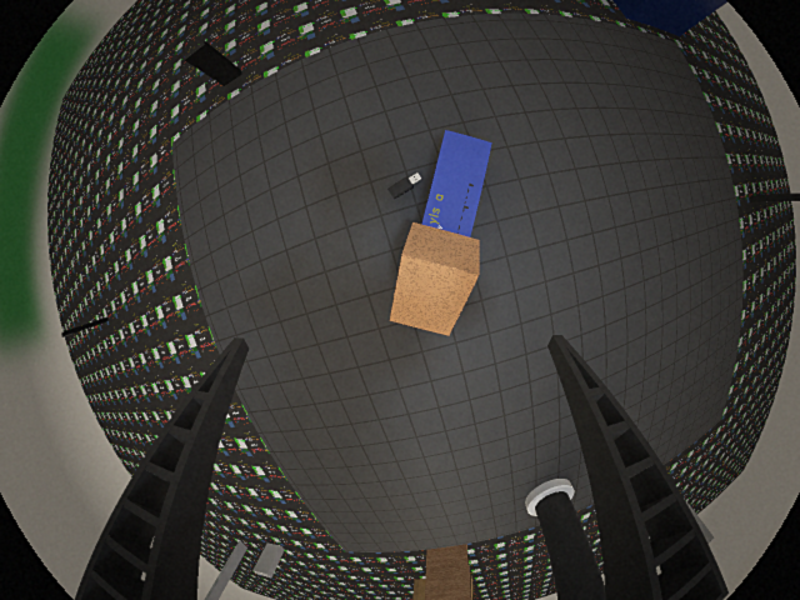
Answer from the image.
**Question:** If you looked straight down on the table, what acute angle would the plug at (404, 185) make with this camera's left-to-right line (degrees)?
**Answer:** 32 deg

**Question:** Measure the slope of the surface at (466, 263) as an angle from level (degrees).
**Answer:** 52 deg

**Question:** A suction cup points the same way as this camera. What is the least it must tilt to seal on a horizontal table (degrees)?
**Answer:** 12 deg

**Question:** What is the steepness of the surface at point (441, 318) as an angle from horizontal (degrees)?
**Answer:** 38 deg

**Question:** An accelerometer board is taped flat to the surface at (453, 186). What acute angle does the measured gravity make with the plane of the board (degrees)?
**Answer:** 90 deg

